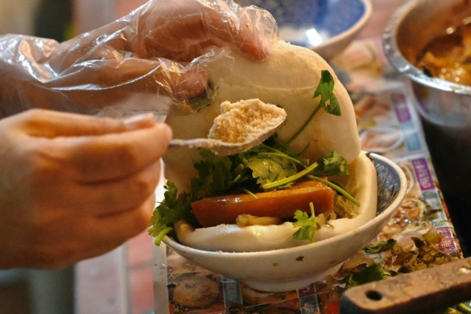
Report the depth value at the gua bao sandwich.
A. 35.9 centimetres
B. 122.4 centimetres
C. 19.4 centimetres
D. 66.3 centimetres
A.
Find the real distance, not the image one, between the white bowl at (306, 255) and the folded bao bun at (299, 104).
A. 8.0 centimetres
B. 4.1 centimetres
A.
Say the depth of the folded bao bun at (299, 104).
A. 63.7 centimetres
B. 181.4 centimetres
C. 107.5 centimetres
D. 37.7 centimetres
D.
